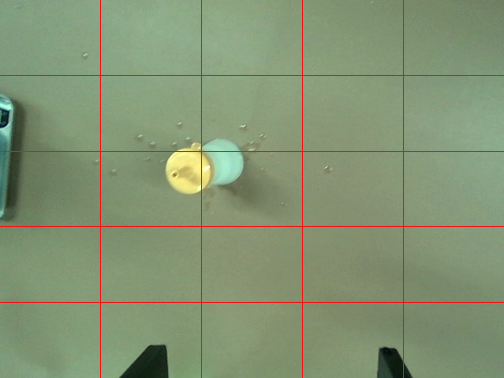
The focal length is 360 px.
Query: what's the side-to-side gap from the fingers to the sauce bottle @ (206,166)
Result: 9.4 cm left
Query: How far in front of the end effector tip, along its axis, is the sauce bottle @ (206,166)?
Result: 26.6 cm
